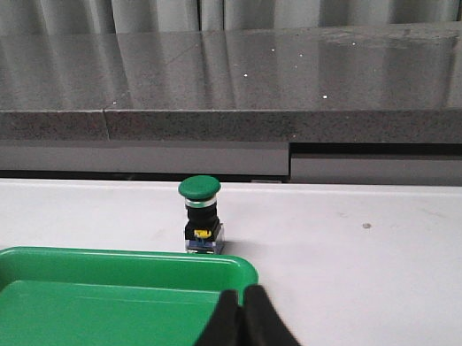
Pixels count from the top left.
[INFO] finger alignment to the green tray at (73, 334): left 5 inches, down 6 inches
[INFO] finger-to-green button at (198, 188) gap: 11 inches
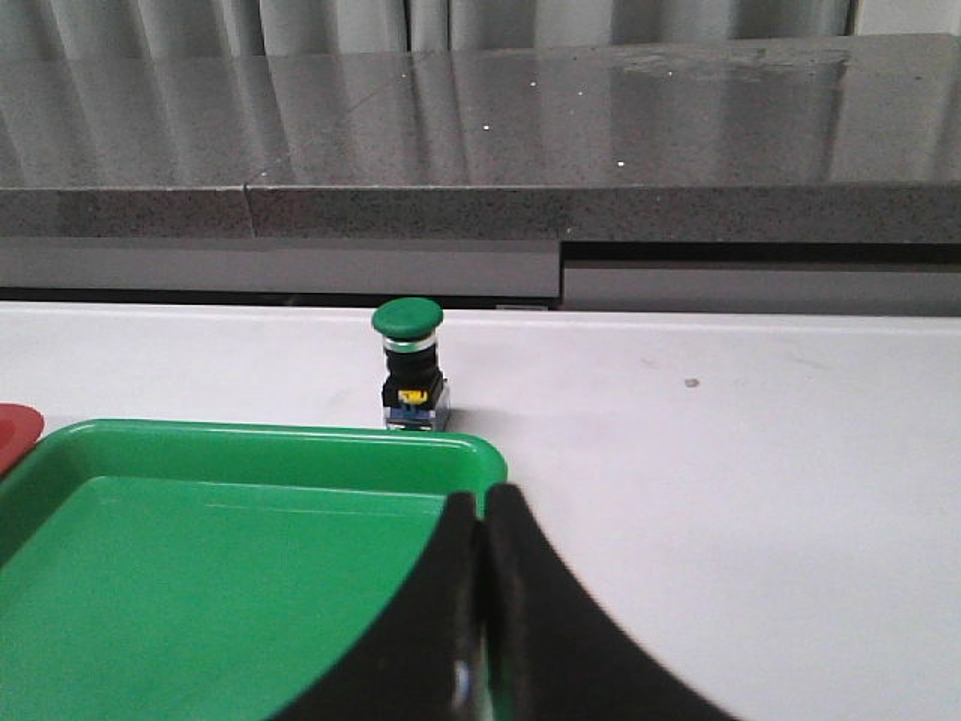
[INFO] finger alignment to the green tray at (195, 567): left 5 inches, down 6 inches
[INFO] finger-to-green button at (406, 319) gap: 11 inches
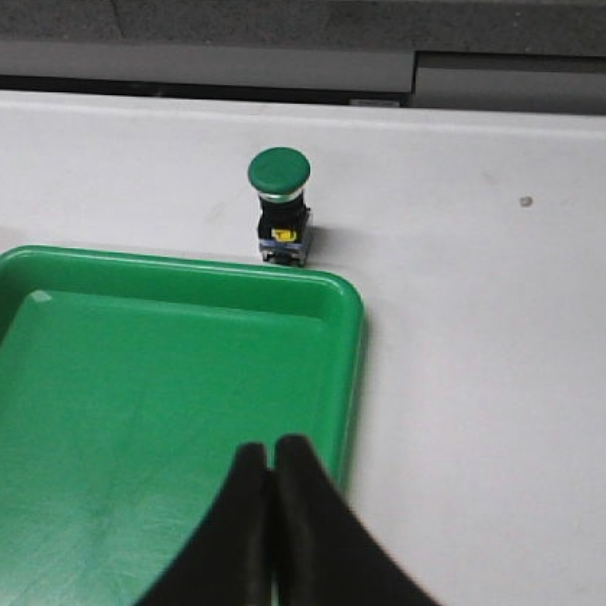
[INFO] finger-to-green button at (279, 172) gap: 13 inches
